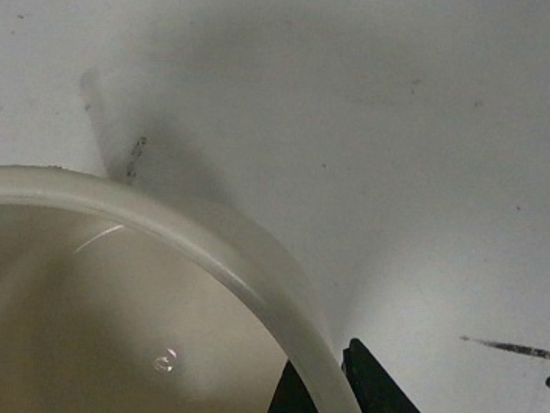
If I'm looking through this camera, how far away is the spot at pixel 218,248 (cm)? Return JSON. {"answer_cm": 7.1}
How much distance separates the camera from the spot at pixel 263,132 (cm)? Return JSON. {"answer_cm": 18.3}
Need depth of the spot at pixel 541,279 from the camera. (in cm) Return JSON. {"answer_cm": 18.0}
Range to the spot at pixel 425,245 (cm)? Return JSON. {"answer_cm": 18.1}
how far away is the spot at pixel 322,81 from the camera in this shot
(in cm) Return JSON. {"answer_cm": 18.3}
